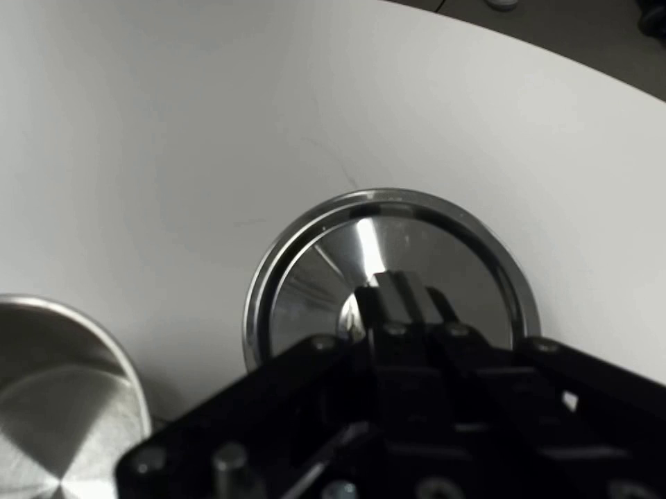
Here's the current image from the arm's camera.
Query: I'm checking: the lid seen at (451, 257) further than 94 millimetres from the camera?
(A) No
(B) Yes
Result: (B)
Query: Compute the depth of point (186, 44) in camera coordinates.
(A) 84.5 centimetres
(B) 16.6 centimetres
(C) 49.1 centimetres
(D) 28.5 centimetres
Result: (D)
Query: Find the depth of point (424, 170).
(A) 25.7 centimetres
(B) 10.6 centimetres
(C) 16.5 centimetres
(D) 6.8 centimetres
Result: (A)
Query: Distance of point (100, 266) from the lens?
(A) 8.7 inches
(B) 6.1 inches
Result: (A)
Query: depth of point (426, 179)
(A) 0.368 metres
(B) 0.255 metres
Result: (B)
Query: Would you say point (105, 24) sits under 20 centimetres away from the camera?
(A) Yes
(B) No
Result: (B)
